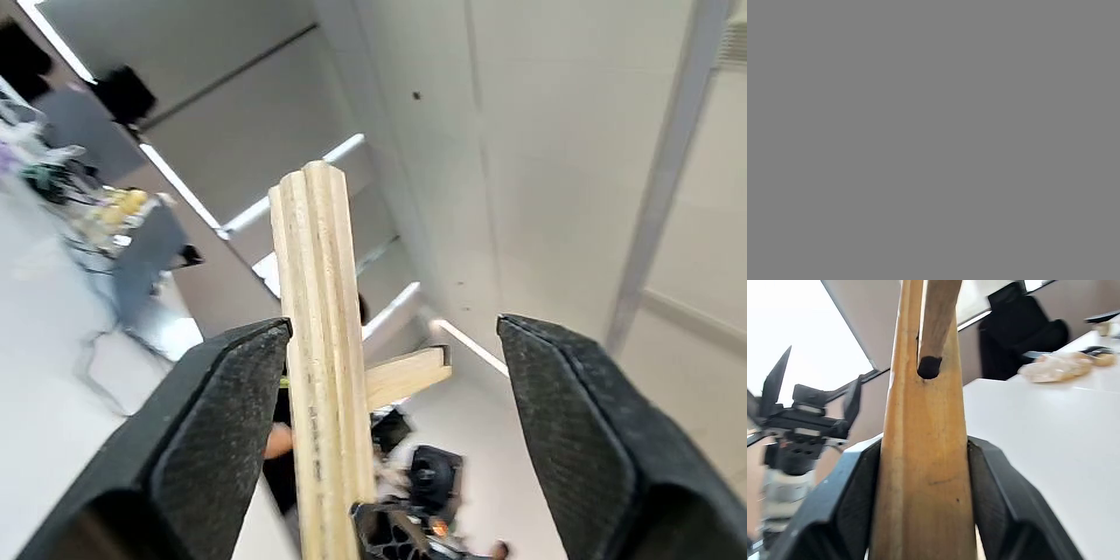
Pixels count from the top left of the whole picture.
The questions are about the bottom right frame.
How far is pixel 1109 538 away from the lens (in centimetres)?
21.2

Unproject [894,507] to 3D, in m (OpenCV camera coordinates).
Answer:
(-0.014, 0.032, 0.073)

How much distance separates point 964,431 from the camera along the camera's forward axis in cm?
8.8

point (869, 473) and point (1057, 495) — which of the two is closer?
point (869, 473)

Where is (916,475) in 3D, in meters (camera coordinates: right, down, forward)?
(-0.005, 0.020, 0.078)

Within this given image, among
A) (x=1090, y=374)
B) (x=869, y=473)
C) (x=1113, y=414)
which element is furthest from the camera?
(x=1090, y=374)

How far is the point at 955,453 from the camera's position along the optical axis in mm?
83

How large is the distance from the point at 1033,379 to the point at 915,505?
2.248 feet

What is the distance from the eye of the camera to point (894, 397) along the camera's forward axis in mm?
91

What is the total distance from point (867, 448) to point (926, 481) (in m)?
0.029

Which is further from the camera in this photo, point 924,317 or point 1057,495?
point 1057,495

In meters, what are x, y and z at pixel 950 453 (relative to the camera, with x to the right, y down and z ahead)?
(0.010, 0.011, 0.083)

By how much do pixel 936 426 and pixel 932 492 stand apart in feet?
0.100

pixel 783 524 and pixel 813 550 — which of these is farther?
pixel 783 524

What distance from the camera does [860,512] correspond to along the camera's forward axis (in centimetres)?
6.5

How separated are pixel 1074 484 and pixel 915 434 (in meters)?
0.327

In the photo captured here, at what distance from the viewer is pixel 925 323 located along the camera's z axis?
72 millimetres

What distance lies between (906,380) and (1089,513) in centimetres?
31.5

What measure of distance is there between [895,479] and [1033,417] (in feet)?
1.621

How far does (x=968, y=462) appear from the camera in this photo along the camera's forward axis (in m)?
0.082

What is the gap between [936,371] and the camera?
0.309ft

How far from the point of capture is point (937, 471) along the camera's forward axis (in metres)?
0.079

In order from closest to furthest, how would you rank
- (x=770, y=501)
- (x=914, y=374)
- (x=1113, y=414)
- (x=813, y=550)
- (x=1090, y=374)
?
(x=813, y=550), (x=914, y=374), (x=770, y=501), (x=1113, y=414), (x=1090, y=374)
